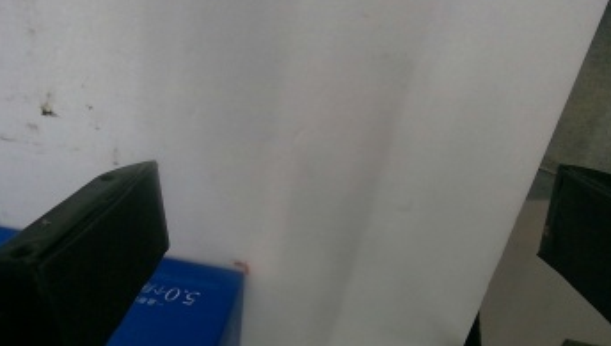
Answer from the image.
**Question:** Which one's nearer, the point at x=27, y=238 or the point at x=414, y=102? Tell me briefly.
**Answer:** the point at x=27, y=238

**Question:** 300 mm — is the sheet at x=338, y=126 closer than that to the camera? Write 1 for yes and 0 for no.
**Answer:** 1

